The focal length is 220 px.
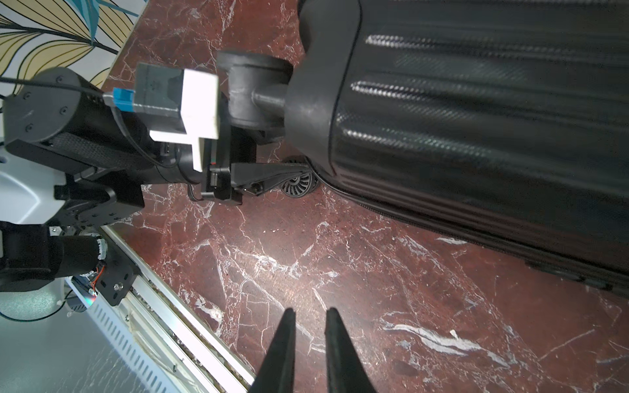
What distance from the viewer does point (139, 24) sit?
0.480 m

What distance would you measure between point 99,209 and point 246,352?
0.250 m

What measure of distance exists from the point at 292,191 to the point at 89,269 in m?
0.377

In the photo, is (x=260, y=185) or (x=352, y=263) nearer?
(x=260, y=185)

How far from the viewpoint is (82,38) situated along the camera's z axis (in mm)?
480

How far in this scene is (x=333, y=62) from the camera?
0.333ft

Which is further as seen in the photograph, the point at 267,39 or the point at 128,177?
the point at 267,39

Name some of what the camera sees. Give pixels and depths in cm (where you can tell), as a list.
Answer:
- shell [477,119]: 8.2 cm
- small wheel [299,182]

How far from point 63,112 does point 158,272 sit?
0.291 m

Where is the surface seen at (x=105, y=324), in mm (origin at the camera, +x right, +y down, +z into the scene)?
(-355, 211, 383)

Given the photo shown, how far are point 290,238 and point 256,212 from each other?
0.223 feet

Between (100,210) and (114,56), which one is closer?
(100,210)

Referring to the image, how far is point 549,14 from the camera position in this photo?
77 millimetres

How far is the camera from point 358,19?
0.100 metres

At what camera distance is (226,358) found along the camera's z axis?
32.2cm

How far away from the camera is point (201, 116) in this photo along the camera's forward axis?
0.146 metres

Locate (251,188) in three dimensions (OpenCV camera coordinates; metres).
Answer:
(-0.064, -0.006, 0.240)

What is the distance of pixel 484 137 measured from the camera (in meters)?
0.082
